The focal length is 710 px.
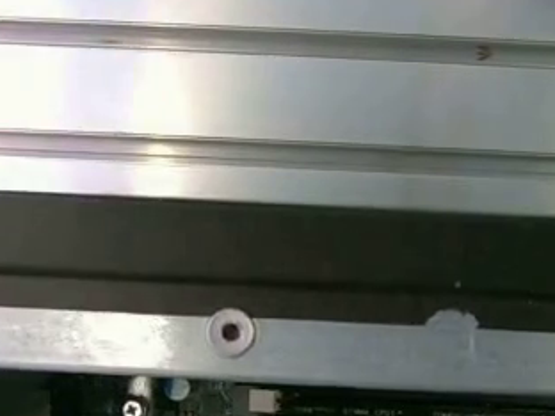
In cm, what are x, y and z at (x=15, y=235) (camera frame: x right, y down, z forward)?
(-2.7, 0.3, 7.5)

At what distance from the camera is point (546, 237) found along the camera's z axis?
0.232 ft

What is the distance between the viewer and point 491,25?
0.25m

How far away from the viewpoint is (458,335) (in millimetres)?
72

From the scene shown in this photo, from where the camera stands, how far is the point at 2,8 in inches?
10.18

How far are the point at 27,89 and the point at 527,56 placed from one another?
0.18 metres

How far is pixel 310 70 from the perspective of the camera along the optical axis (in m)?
0.25

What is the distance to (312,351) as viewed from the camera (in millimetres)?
73

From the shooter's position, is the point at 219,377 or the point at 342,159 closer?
the point at 219,377

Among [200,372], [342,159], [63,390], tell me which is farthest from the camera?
[342,159]

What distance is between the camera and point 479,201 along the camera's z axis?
0.24 metres

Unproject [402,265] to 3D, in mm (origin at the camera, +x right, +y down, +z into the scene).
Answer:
(13, 6, 72)

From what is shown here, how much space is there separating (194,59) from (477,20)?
0.10m

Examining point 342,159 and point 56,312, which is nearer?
point 56,312

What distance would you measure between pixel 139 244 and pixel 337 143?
181mm

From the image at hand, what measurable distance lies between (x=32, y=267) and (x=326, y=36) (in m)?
0.20

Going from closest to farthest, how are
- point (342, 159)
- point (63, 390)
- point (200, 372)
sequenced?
point (200, 372)
point (63, 390)
point (342, 159)

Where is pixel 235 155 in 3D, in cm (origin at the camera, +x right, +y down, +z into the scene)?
(-1.4, -1.8, 25.1)

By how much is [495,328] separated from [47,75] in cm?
22.0

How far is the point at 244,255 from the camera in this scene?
2.87 inches

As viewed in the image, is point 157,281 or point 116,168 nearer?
point 157,281

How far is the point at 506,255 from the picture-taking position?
0.07 meters

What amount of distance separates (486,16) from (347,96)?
58 millimetres
